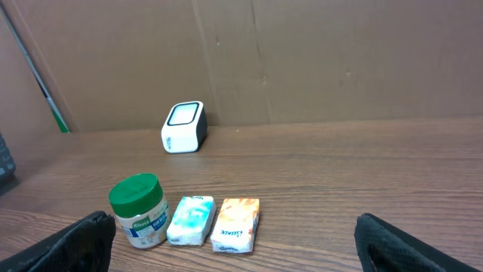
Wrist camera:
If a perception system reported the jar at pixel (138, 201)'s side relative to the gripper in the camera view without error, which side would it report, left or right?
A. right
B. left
B.
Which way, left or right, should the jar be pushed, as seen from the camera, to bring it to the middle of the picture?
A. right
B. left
A.
